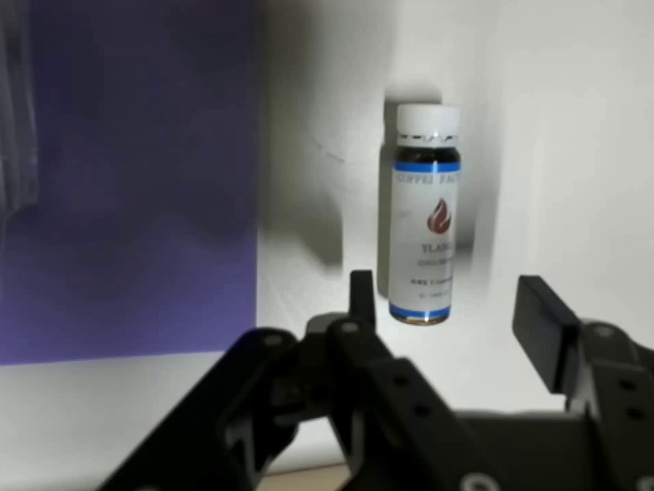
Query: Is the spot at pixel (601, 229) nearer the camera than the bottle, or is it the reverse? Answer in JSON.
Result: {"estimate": "bottle"}
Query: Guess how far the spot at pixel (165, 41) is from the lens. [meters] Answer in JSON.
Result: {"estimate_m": 0.161}
